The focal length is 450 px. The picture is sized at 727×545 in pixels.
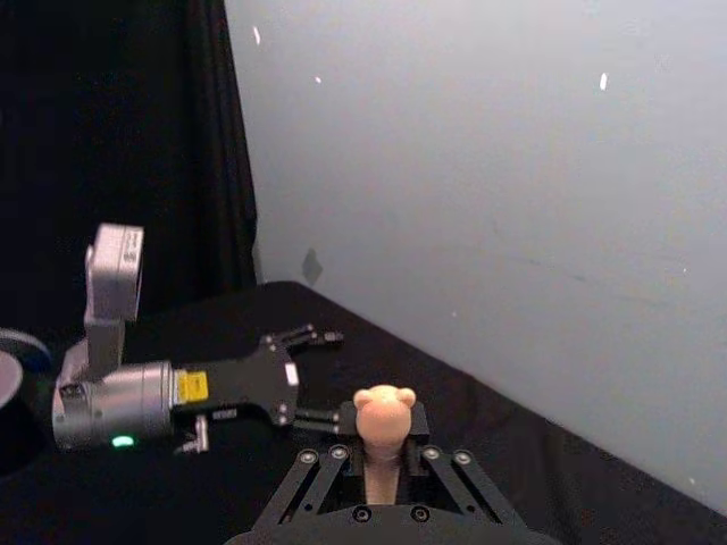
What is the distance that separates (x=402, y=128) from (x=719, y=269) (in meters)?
0.375

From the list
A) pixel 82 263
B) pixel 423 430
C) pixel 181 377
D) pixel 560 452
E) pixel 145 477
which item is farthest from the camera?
pixel 82 263

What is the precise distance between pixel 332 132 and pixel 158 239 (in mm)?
448

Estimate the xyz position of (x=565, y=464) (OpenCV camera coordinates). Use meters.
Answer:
(0.206, 0.194, 0.447)

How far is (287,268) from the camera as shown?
912 millimetres

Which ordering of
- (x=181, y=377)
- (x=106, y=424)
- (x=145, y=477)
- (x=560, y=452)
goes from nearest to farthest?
(x=106, y=424)
(x=181, y=377)
(x=145, y=477)
(x=560, y=452)

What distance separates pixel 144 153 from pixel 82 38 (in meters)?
0.206

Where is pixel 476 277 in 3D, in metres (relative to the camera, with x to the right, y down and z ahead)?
(0.144, 0.006, 0.555)

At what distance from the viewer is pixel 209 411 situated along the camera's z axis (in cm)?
33.9

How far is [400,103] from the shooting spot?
576 mm

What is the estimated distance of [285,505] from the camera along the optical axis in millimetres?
111

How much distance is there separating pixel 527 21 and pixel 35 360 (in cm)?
51.6

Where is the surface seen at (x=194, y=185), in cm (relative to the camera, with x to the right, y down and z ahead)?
(-34.3, -18.0, 92.3)

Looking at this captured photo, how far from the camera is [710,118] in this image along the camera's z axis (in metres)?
0.342

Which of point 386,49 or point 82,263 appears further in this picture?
point 82,263

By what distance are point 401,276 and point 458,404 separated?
0.667 ft

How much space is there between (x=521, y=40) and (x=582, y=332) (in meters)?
0.301

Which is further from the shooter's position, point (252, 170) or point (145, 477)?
point (252, 170)

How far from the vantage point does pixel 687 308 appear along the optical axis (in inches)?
15.21

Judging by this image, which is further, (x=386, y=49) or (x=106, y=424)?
(x=386, y=49)

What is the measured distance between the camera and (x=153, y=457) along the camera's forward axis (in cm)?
46.0

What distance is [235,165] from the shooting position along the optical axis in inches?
35.67

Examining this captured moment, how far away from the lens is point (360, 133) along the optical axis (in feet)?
2.123
